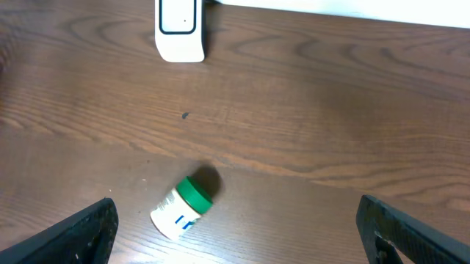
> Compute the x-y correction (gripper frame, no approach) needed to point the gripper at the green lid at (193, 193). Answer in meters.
Left: 0.063 m and down: 0.175 m
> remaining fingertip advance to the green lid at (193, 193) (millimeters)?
~228 mm
